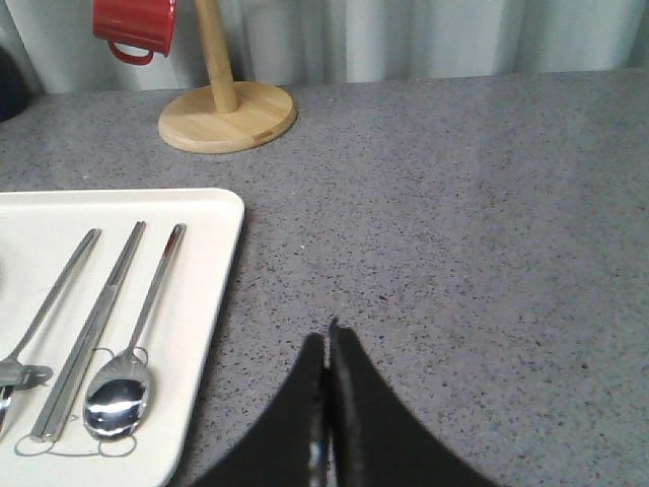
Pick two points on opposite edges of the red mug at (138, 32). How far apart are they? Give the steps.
Actual size ≈ 6.8 cm
Endpoints: (93, 32), (171, 32)
Size in the image = 171 - 93 = 78 px
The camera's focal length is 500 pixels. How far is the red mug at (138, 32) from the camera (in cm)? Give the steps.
Distance = focal length × actual size / size in the image = 500 × 6.8 / 78 = 43.6 cm
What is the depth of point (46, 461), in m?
0.269
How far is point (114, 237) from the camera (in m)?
0.406
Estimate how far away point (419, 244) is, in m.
0.383
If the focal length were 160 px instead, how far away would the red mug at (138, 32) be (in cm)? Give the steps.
Distance = focal length × actual size / size in the image = 160 × 6.8 / 78 = 13.9 cm
